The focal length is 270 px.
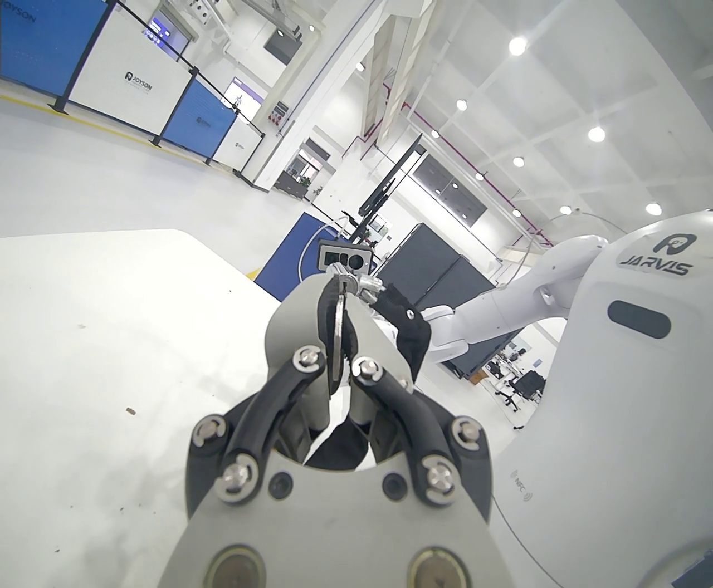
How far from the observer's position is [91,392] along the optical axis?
267mm

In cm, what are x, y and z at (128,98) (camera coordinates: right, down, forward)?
(-242.9, -229.1, 281.2)

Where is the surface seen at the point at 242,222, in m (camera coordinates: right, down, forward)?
(-1.310, -1.009, 3.500)

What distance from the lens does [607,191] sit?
3.907 meters

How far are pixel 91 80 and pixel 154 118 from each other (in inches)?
40.12

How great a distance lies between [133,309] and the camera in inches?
15.76

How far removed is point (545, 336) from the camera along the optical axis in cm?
560.3

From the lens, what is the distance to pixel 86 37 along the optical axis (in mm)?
1989

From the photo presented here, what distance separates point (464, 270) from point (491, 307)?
3975mm

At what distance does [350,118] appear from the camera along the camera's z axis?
655.5 cm

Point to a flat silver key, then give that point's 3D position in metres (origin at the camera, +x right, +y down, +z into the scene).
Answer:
[337,334], at (-0.002, 0.016, 0.116)

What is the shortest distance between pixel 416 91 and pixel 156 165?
5.528 m

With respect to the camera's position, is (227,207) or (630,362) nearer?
(630,362)

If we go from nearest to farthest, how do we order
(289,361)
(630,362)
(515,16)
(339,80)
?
1. (289,361)
2. (630,362)
3. (515,16)
4. (339,80)

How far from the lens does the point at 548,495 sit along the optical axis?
0.880ft

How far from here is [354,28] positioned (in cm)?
392.6

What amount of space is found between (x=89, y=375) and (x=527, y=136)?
19.621 ft

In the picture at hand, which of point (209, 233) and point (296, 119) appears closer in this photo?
point (209, 233)
